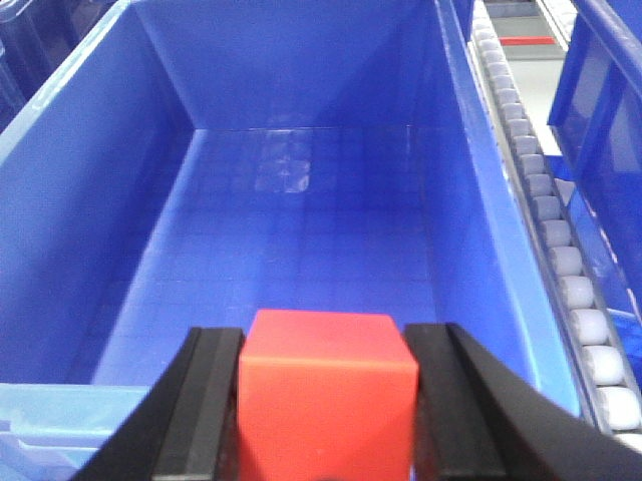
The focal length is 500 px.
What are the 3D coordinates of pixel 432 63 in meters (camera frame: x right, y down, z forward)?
(0.110, -0.159, 0.491)

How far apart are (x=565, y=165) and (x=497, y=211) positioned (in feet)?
1.197

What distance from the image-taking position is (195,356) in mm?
97

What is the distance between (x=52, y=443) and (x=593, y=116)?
0.521 m

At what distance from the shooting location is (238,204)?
0.548 meters

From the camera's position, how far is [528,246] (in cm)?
26.8

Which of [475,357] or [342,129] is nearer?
[475,357]

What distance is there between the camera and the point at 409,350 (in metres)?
0.098

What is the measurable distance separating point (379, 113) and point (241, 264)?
26.9 cm

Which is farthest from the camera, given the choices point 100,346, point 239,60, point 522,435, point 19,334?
point 239,60

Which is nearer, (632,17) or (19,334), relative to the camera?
(19,334)

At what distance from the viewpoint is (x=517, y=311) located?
0.239 meters

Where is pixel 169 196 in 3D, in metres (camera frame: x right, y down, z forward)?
(-0.172, -0.031, 0.565)

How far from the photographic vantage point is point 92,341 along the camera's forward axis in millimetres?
433

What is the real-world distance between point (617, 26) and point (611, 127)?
9.1cm

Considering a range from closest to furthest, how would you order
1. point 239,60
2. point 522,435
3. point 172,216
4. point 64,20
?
point 522,435 → point 172,216 → point 239,60 → point 64,20

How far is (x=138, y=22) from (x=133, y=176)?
0.172 metres

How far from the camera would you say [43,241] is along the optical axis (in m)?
0.391

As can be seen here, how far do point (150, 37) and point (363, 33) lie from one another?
241mm

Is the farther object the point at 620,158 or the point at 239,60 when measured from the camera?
the point at 239,60

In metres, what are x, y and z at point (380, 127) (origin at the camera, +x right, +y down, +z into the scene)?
(0.076, -0.123, 0.630)

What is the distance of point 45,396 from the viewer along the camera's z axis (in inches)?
8.92

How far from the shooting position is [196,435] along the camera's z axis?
0.076m
